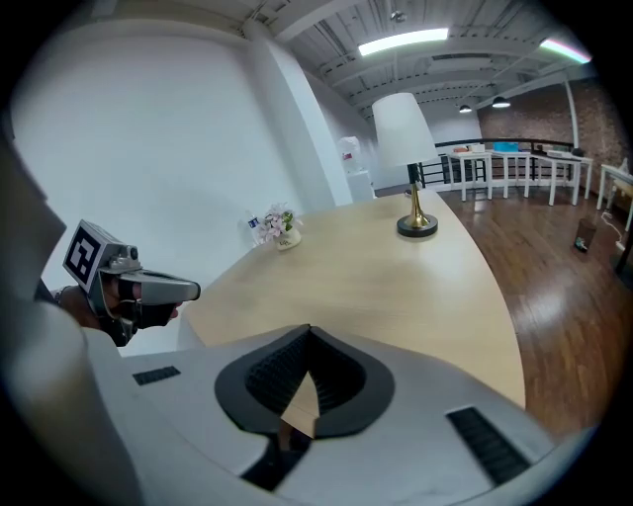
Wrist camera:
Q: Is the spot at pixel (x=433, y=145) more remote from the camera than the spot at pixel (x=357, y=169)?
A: no
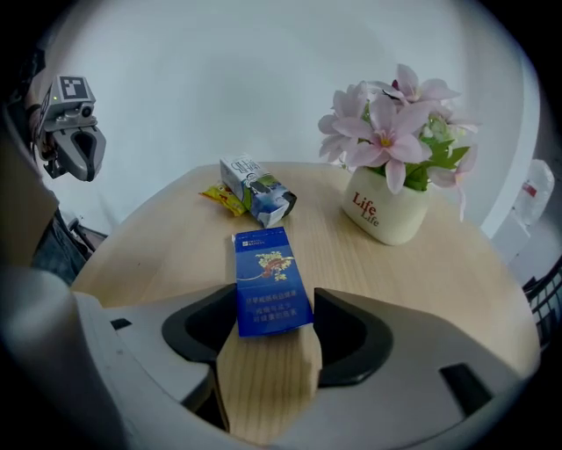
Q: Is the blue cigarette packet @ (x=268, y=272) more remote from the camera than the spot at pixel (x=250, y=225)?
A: no
